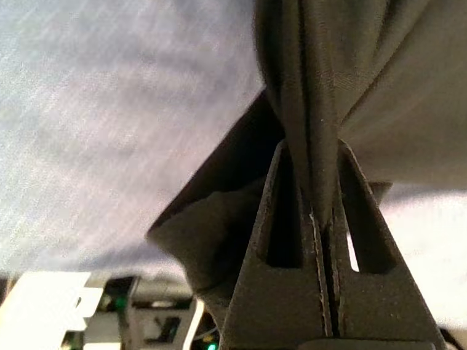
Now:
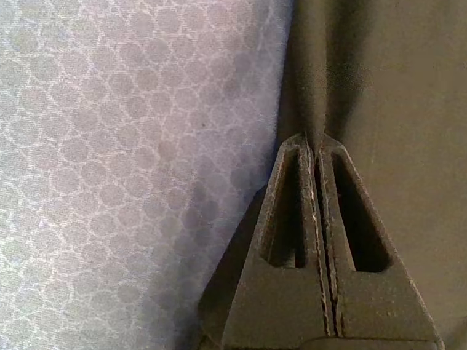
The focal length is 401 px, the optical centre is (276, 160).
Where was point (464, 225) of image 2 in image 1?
out of view
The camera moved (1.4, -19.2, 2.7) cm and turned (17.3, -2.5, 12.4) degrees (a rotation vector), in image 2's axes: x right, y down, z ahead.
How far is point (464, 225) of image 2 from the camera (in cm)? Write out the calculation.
Same point in image 1: out of view, so can't triangulate
Estimated depth ≈ 18.6 cm
